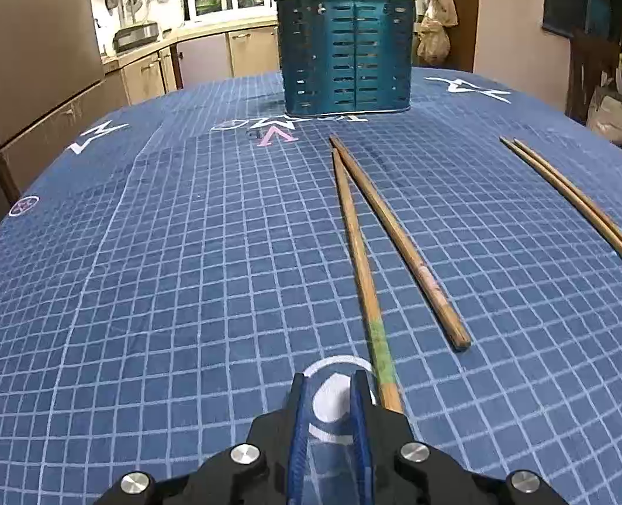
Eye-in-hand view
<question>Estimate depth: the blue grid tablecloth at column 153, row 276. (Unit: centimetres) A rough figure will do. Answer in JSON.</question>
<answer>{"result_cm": 19}</answer>
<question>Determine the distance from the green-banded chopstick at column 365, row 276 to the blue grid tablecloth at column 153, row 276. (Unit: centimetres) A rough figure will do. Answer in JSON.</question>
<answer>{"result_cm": 12}</answer>
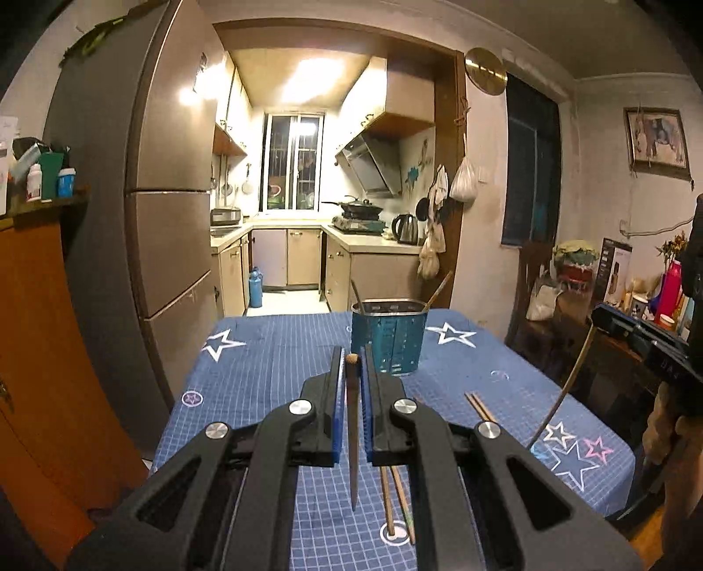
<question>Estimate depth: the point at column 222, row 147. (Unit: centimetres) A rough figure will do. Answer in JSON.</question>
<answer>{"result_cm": 230}</answer>
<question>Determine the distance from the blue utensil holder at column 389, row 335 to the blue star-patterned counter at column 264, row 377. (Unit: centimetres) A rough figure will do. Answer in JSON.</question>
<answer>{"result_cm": 26}</answer>
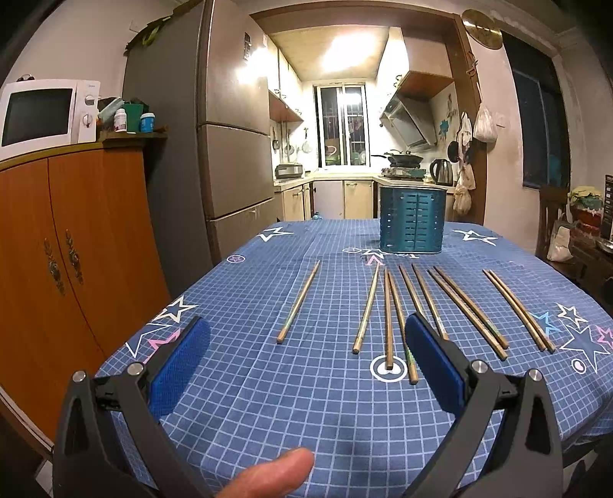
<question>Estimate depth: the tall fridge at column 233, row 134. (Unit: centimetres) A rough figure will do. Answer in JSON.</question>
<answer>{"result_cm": 83}</answer>
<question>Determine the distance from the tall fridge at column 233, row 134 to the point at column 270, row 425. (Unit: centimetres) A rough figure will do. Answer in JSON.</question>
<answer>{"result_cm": 96}</answer>
